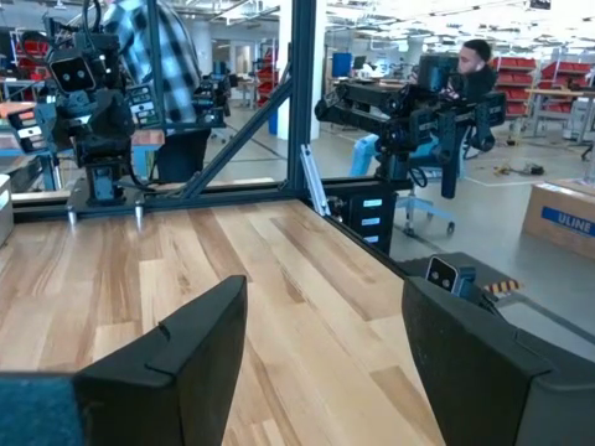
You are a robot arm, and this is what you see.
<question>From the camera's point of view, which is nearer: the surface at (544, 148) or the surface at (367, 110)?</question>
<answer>The surface at (367, 110)</answer>
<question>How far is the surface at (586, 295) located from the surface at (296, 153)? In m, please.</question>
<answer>2.25 m</answer>
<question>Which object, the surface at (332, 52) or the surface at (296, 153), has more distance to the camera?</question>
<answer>The surface at (332, 52)</answer>
